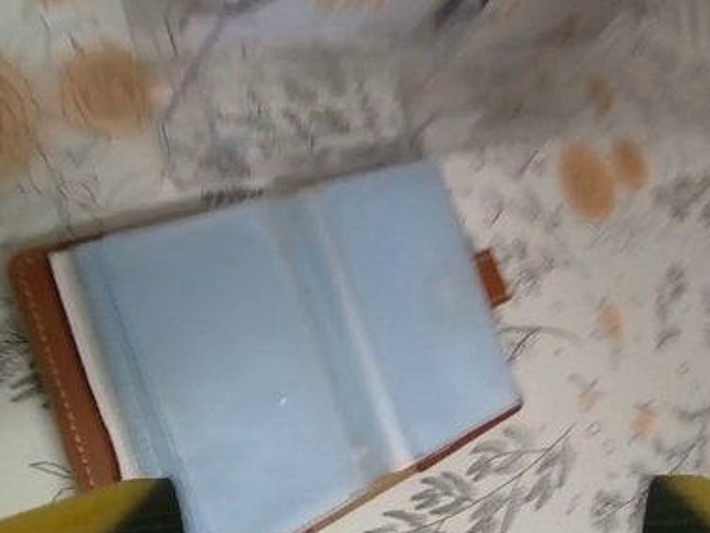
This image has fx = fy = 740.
Prompt: Between point x=364, y=343 and point x=72, y=420, which is at greater depth?
Response: point x=364, y=343

Prompt: What's the additional depth of point x=507, y=145 compared with point x=356, y=507? I need it in centimetres.
Response: 8 cm

Prompt: Which is closer: point x=567, y=336, point x=115, y=309?
Response: point x=115, y=309

